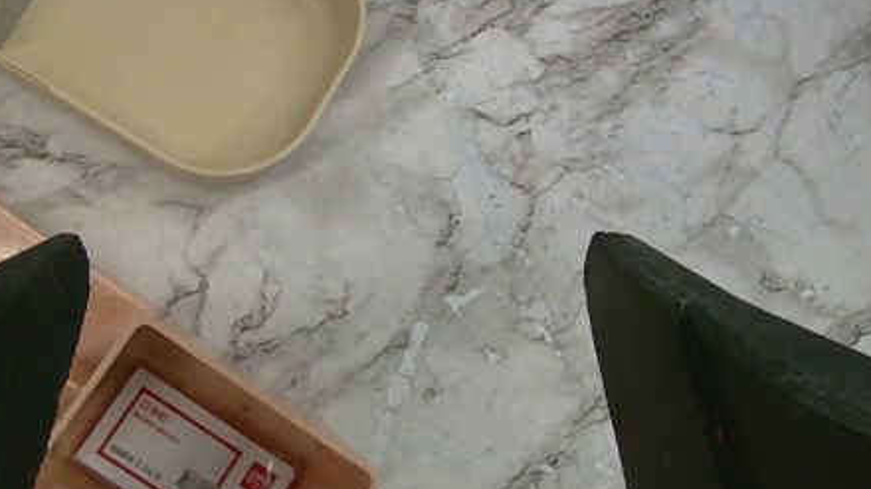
axial distance tip to the tan oval dish near (x=193, y=24)	17.2 cm
left or right the tan oval dish near (x=193, y=24)	Left
